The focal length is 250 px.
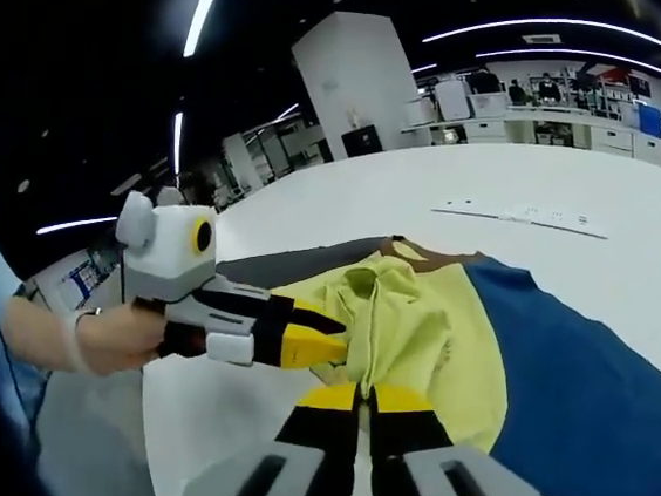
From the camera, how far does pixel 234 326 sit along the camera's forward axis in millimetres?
141

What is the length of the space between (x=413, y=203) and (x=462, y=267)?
260mm

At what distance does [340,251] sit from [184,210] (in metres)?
0.254

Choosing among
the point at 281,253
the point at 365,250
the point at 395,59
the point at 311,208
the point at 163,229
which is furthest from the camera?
the point at 395,59

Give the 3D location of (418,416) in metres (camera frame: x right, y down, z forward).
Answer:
(0.031, 0.062, 0.071)

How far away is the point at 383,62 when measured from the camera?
2.274 m

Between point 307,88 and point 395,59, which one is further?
point 307,88

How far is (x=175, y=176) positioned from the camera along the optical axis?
454.6cm

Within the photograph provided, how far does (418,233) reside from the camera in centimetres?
34.1

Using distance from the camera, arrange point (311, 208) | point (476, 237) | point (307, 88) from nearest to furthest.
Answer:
1. point (476, 237)
2. point (311, 208)
3. point (307, 88)

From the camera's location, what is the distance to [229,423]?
0.175 metres

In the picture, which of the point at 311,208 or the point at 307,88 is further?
the point at 307,88

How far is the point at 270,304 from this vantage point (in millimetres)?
192

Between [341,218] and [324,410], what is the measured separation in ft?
1.493

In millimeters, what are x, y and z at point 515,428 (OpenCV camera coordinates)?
(107, 107, 86)

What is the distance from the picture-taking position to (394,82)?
237.4cm

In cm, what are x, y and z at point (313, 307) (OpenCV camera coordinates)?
(-1.5, 5.0, 20.5)

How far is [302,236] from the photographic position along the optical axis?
0.510 meters

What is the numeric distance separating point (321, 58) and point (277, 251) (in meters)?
2.967

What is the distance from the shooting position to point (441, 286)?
0.213 metres

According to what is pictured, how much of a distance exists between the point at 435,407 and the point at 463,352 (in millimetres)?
49

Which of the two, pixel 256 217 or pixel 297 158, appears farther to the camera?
pixel 297 158

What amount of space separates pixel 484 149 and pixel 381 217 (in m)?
0.550
